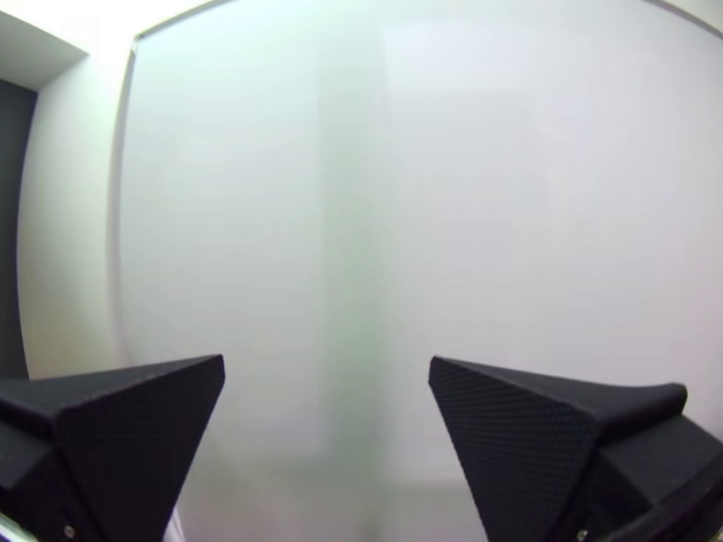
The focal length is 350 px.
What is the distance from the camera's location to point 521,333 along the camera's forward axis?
21.04 inches

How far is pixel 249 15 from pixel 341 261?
1.906ft

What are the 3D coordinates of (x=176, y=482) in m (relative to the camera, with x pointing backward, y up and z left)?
(-0.068, -0.055, 0.046)

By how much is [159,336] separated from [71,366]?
1.232 ft

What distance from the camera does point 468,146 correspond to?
53.1 centimetres

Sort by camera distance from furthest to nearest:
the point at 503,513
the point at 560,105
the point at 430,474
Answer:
the point at 430,474
the point at 560,105
the point at 503,513

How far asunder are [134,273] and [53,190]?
1.404ft

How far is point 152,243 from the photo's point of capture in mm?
612

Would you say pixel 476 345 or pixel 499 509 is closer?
pixel 499 509

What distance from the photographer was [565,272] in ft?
1.695

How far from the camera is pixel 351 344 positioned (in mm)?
573

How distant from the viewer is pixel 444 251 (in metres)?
0.545

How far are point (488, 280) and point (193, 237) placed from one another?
534 millimetres

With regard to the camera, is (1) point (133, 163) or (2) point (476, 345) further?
(1) point (133, 163)

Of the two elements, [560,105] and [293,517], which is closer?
[560,105]

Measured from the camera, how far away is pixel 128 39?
24.25 inches

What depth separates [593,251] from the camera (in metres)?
0.506

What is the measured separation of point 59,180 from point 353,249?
0.827 meters

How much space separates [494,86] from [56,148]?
3.620 feet

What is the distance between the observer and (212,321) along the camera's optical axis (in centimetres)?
59.9

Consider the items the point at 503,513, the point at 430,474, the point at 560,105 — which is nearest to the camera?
the point at 503,513

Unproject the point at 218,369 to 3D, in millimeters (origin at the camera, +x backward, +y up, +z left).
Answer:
(-98, -31, 44)

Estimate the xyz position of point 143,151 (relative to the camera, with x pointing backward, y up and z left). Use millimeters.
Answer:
(-615, 268, 469)
